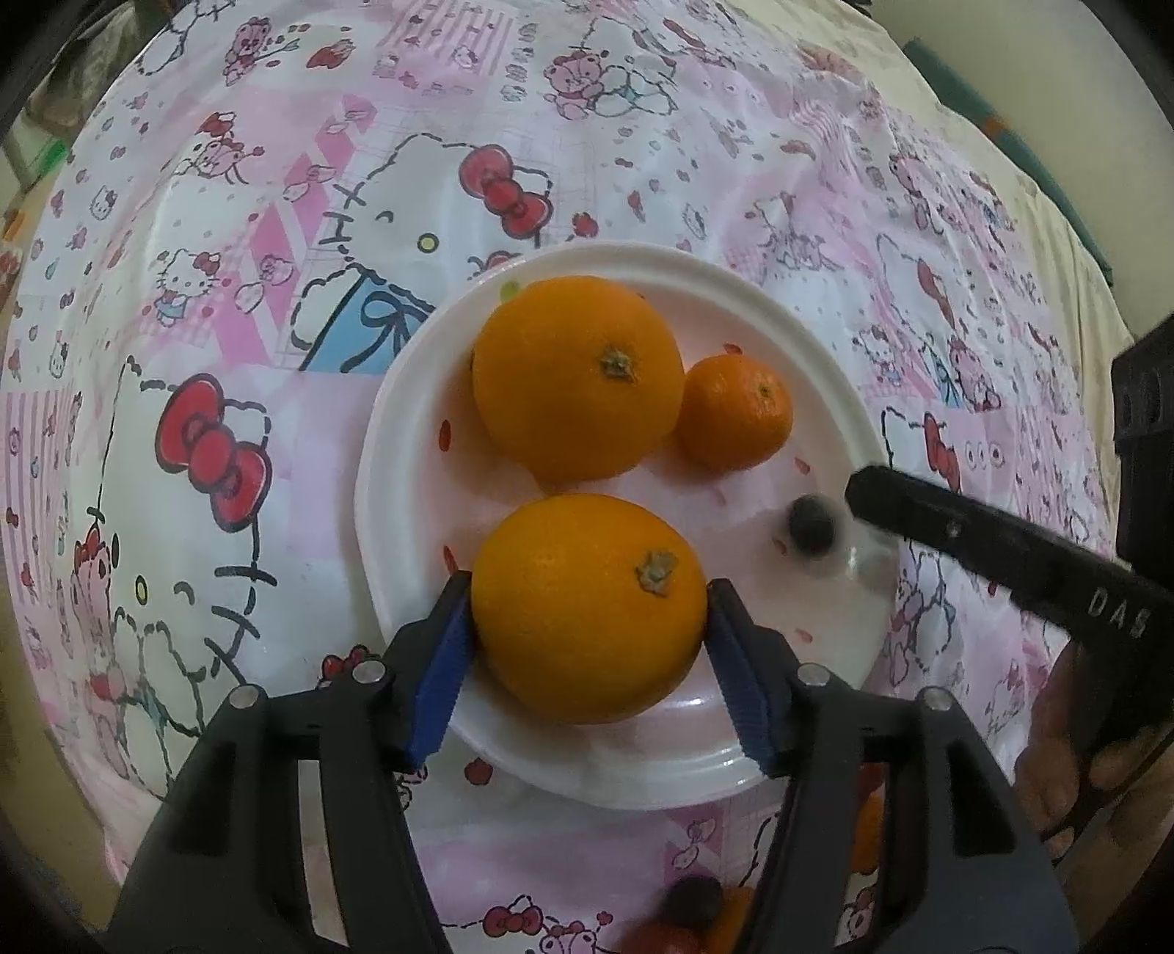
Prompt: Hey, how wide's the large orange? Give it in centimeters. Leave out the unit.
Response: 5

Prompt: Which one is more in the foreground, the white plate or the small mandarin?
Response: white plate

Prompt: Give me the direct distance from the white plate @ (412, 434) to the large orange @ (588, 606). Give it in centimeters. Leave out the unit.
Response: 7

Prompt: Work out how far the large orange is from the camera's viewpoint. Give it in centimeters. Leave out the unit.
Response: 9

